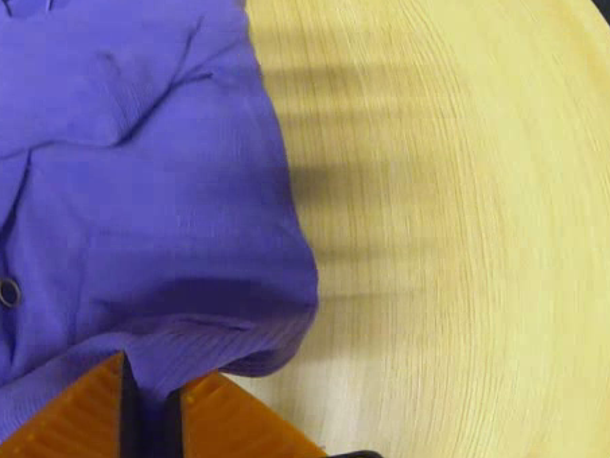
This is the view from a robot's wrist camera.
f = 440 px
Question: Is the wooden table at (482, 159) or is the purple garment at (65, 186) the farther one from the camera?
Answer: The wooden table

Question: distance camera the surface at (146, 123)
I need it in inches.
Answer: 10 inches

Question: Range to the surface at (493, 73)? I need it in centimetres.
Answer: 30 centimetres

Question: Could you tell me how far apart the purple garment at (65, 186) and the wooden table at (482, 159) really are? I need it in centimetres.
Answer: 28 centimetres

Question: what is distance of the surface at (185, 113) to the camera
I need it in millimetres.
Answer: 259 millimetres

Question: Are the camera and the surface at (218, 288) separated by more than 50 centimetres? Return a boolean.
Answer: False

